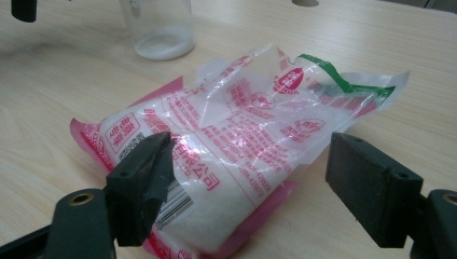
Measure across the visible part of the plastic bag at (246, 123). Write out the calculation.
Physical span ~ 11.0 cm
Edge pixels: (225, 67), (278, 205)
Span in the image = sqrt((278 - 225)**2 + (205 - 67)**2) = 148 px
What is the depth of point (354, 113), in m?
0.164
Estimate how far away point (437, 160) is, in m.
0.189
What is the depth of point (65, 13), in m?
0.399
